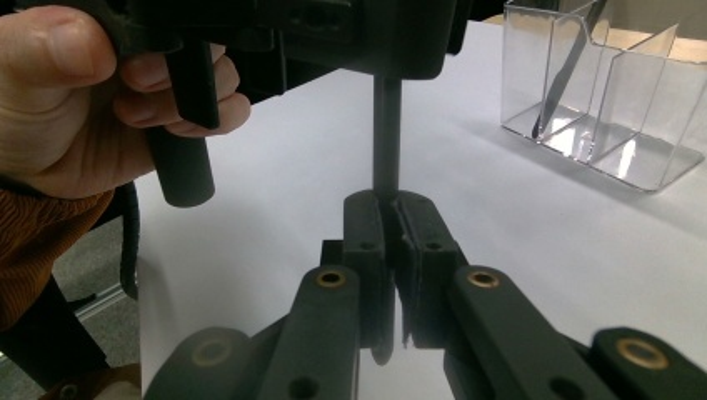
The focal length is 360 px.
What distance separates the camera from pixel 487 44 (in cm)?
45.2

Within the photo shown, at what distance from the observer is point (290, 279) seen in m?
0.241

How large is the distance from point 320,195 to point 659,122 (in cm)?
22.5

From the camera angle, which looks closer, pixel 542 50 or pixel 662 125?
pixel 662 125

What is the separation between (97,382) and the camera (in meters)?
0.309

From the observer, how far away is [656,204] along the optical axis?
22.0 centimetres

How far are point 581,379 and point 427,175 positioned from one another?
0.252 meters

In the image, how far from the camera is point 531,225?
229mm

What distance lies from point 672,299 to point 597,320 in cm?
3.8

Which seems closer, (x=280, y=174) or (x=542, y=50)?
(x=542, y=50)

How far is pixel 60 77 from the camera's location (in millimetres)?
113

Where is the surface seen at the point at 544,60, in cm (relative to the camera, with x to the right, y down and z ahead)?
(12.9, -9.3, 24.2)

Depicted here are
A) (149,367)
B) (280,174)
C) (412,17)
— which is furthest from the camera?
(280,174)

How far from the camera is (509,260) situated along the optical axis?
0.703 ft

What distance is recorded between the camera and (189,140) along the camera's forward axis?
192 mm

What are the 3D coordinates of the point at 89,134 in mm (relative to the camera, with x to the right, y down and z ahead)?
(-128, -32, 175)

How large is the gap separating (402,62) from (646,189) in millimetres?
225

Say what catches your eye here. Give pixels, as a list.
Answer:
- brush (384,140)
